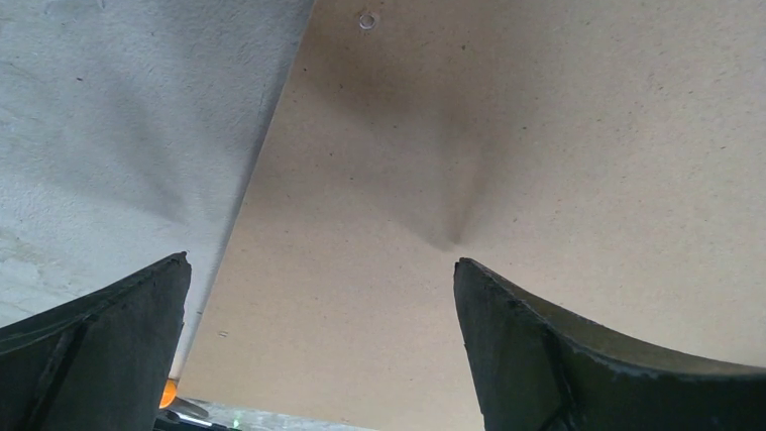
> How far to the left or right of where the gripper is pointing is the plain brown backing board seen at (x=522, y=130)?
That's 5.8 cm right.
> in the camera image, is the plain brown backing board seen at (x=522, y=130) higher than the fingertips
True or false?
True.
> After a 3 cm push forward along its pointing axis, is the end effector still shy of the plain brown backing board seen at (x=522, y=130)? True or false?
false
